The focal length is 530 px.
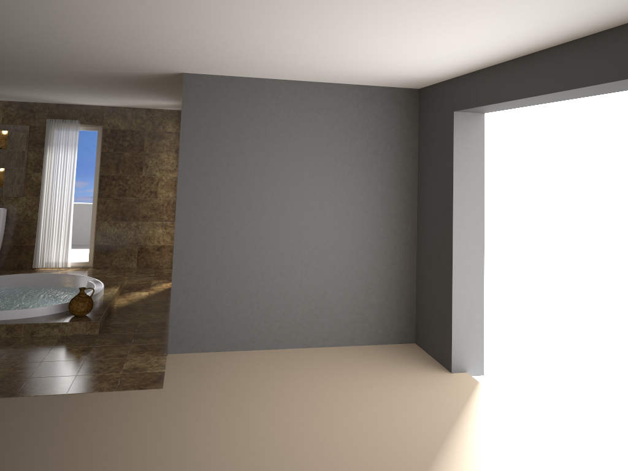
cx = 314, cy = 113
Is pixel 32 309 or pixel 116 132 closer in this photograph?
pixel 32 309

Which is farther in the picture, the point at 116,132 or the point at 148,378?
the point at 116,132

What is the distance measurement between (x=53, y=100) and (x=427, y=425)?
6.58 meters

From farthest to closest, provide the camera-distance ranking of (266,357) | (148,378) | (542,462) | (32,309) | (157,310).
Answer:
1. (157,310)
2. (32,309)
3. (266,357)
4. (148,378)
5. (542,462)

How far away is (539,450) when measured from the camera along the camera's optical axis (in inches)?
128

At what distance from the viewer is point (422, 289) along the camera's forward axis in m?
5.07

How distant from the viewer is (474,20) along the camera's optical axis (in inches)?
112

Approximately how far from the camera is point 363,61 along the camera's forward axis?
4061 mm

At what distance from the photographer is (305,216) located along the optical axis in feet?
16.5

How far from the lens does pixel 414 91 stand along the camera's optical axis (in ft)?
17.7

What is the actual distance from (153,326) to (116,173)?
3.45 m

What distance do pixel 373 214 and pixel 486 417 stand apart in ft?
6.50

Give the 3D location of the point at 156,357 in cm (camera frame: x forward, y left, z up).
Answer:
(455, 135, -210)

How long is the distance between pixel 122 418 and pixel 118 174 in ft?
17.2

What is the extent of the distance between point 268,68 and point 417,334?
2.94 m

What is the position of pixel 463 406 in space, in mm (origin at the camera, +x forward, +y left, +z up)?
(3824, -1082, -2112)

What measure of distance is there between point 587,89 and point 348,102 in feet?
7.92

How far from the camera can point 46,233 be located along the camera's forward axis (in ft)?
26.1

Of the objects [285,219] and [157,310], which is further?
[157,310]

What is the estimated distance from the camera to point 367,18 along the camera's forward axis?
2.89 m

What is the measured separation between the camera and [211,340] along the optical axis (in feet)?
15.5

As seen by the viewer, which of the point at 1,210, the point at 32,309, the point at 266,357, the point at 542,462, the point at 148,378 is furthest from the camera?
the point at 1,210

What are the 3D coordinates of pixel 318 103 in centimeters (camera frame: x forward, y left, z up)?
(515, -4, 9)
